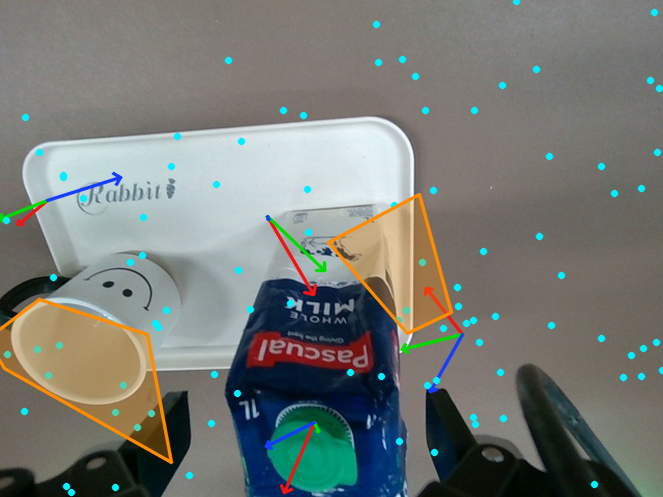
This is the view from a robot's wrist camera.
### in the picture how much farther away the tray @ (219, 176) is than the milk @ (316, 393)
About 16.2 centimeters.

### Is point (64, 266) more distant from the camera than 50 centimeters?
Nope.

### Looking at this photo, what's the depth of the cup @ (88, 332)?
About 31.8 centimeters.

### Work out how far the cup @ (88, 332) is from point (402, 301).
About 25.9 centimeters.

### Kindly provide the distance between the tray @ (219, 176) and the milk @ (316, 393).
About 21.5 centimeters.

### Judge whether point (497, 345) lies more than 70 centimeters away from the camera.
Nope.

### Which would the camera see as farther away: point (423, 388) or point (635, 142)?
Point (423, 388).

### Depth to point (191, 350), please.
About 38.6 centimeters.

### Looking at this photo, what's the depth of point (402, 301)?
About 35.1 centimeters.

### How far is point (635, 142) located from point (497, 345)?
About 20.1 centimeters.

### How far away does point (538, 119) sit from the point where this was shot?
About 29.4 centimeters.

